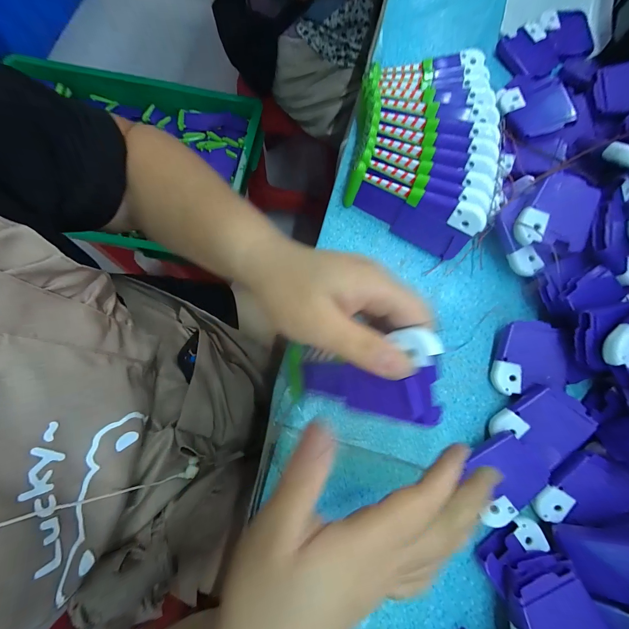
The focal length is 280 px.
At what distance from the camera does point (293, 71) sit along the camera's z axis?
523 mm

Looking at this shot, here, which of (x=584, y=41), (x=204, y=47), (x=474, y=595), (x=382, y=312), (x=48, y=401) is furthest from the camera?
(x=204, y=47)

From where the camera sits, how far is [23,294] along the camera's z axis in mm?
161

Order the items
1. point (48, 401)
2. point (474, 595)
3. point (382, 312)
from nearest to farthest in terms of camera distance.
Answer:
point (382, 312), point (48, 401), point (474, 595)

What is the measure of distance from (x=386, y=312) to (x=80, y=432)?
22.5cm

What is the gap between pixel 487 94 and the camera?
0.831 ft

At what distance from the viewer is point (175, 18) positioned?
1451 mm

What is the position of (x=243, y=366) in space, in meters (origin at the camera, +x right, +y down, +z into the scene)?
(-0.103, 0.075, 0.406)

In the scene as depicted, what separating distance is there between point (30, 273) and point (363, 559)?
0.23 m

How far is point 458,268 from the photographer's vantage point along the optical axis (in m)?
0.26

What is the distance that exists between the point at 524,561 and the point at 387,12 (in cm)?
55.0

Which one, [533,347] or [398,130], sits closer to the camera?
[533,347]

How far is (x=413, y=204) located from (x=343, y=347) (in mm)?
159

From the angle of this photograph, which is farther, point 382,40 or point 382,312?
point 382,40

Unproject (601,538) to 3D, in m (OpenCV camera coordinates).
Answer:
(0.196, 0.153, 0.191)

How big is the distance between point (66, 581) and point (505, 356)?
0.35 m

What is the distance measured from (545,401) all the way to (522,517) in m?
0.09

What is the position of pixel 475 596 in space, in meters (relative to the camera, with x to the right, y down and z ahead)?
(0.120, 0.210, 0.209)

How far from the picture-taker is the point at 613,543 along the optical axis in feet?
0.61

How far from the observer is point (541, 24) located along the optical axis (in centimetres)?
30.8

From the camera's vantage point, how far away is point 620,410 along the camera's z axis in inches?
8.73

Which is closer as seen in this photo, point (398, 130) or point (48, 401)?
point (48, 401)

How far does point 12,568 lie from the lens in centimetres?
14.5
